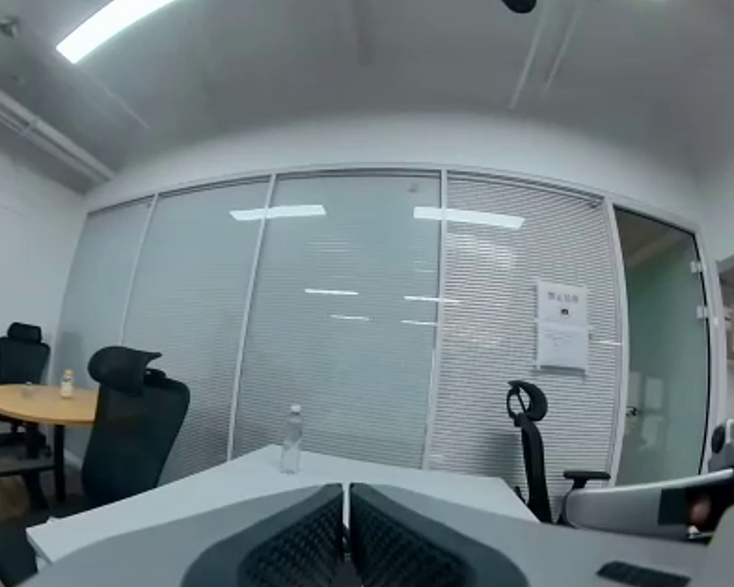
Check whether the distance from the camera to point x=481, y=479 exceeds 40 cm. yes
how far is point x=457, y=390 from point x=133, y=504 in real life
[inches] 53.6 in
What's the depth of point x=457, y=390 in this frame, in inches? 52.2 in
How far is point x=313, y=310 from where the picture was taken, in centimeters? 153.3 cm
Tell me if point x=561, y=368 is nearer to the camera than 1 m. no
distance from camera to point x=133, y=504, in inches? 15.2 in
